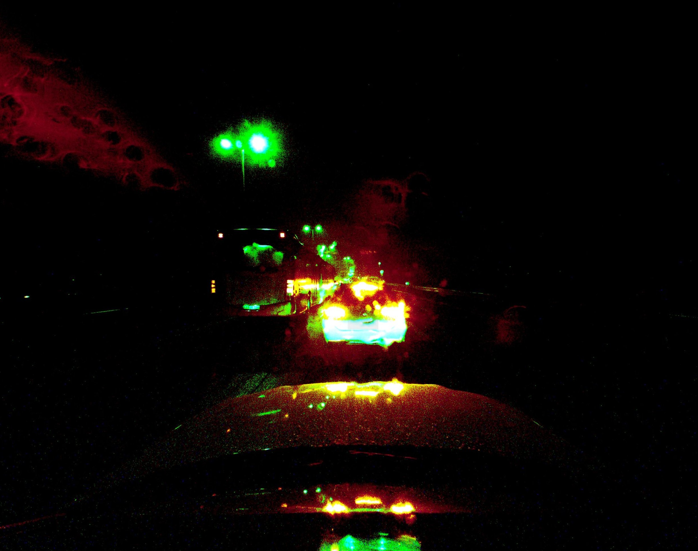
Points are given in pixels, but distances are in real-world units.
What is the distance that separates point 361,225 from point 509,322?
22.2ft

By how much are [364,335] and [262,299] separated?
4.30 metres

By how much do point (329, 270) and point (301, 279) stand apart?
11.9 metres

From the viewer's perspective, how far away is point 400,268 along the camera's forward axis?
61.0 m

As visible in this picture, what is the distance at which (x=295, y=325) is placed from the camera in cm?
899

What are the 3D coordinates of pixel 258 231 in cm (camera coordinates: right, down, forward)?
(-273, -131, 837)

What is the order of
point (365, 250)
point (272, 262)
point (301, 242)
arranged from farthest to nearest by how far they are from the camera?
point (301, 242)
point (272, 262)
point (365, 250)

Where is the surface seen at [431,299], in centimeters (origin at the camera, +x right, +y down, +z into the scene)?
(578, 163, 1916)

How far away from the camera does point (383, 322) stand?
5.23 meters

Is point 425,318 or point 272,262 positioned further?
point 425,318

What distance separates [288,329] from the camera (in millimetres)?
8367

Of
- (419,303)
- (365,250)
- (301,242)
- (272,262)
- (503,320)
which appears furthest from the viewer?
(419,303)

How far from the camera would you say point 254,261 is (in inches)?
327

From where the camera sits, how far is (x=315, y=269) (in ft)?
45.7

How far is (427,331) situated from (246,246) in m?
5.88

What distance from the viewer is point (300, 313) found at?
965 centimetres

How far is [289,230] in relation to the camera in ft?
27.6

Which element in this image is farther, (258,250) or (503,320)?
(503,320)

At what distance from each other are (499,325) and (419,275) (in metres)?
40.2

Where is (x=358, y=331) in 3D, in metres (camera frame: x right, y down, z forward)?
(0.17, 1.04, 5.15)

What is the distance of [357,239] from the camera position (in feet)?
17.5

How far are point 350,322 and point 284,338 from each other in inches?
118

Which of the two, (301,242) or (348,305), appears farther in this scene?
(301,242)
